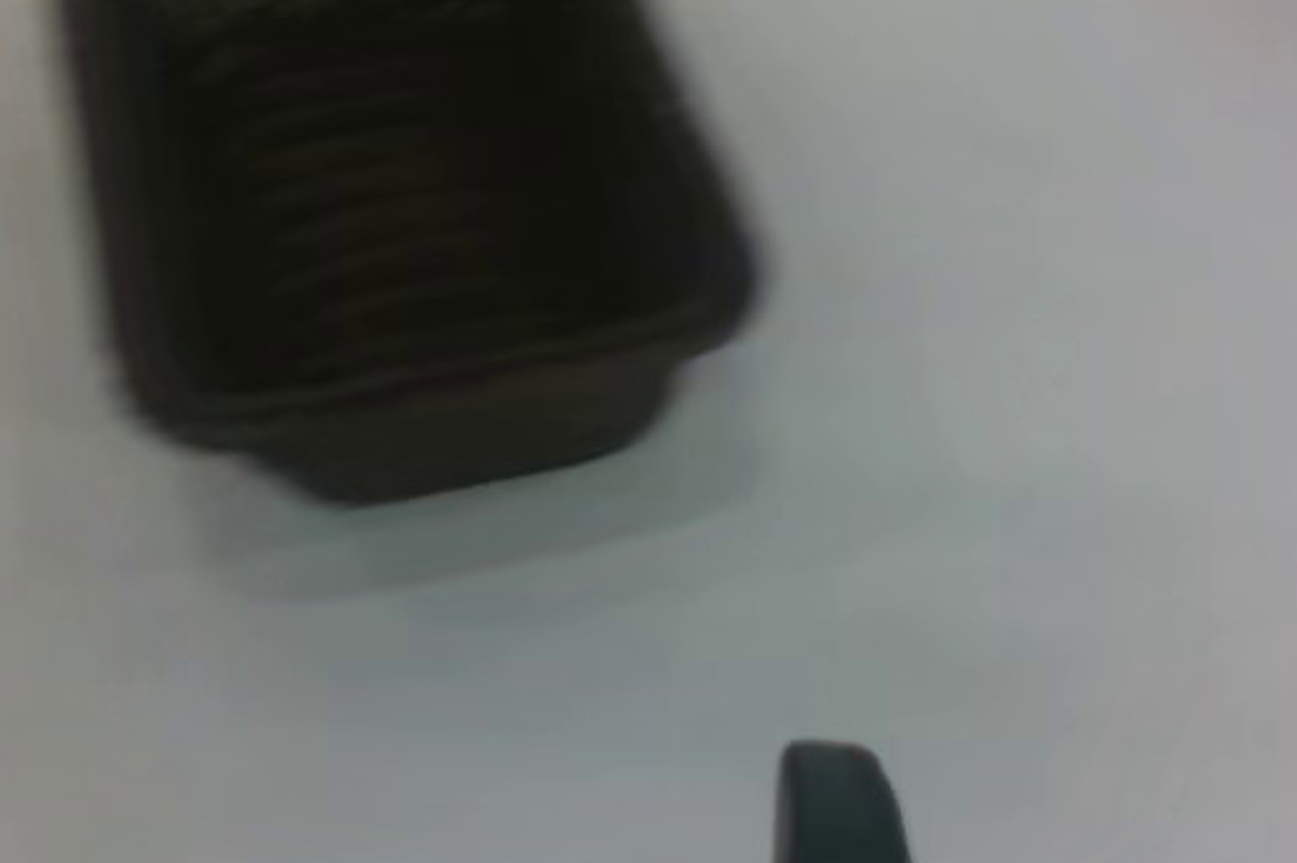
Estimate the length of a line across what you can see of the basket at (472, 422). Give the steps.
Physical size ≈ 18.4 cm
Edge pixels: (90, 202), (689, 105)
Apparent size = sqrt((689 - 90)^2 + (202 - 105)^2) = 607 px
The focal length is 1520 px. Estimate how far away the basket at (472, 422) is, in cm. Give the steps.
Depth = focal length * physical size / apparent size = 1520 * 18.4 / 607 = 46.1 cm
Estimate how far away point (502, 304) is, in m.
0.558
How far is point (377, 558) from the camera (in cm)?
51.7
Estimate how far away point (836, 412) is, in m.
0.550
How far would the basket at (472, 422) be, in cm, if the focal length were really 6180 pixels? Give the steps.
Depth = focal length * physical size / apparent size = 6180 * 18.4 / 607 = 187.3 cm
